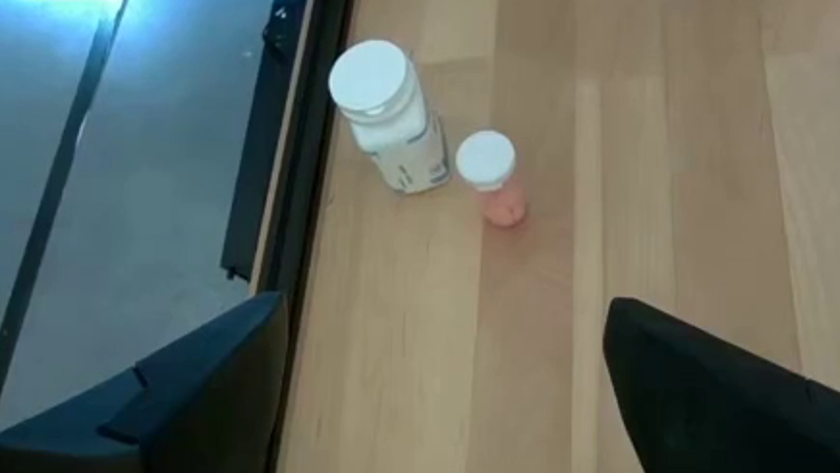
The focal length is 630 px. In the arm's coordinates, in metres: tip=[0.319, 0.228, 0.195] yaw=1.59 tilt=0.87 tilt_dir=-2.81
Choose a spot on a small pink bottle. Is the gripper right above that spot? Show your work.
Small pink bottle: at (489, 178)
Spot straight below the gripper: (569, 448)
Offset right in the image ≈ -0.015 m
Offset up in the image ≈ 0.106 m
Image right, in the arm's axes = (cos(yaw), sin(yaw)) = (cos(1.59), sin(1.59)) = (-0.019, 1.000)
Image up, in the arm's axes = (-sin(yaw), cos(yaw)) = (-1.000, -0.019)
Move = offset right × image right + offset up × image up = -0.015 × (-0.019, 1.000) + 0.106 × (-1.000, -0.019) = (-0.106, -0.017) m
Goal = tip + move = (0.319, 0.228) + (-0.106, -0.017) = (0.213, 0.211) m
Distance to move = √((-0.106)² + (-0.017)²) = 0.107 m
Lined up (within 0.02 m)? 0.107 ≥ 0.02, so no
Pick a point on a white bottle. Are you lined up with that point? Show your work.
White bottle: at (387, 114)
Spot straight below the gripper: (569, 448)
Offset right in the image ≈ -0.056 m
Offset up in the image ≈ 0.140 m
Image right, in the arm's axes = (cos(yaw), sin(yaw)) = (cos(1.59), sin(1.59)) = (-0.019, 1.000)
Image up, in the arm's axes = (-sin(yaw), cos(yaw)) = (-1.000, -0.019)
Move = offset right × image right + offset up × image up = -0.056 × (-0.019, 1.000) + 0.140 × (-1.000, -0.019) = (-0.139, -0.059) m
Goal = tip + move = (0.319, 0.228) + (-0.139, -0.059) = (0.180, 0.169) m
Distance to move = √((-0.139)² + (-0.059)²) = 0.151 m
Lined up (within 0.02 m)? 0.151 ≥ 0.02, so no
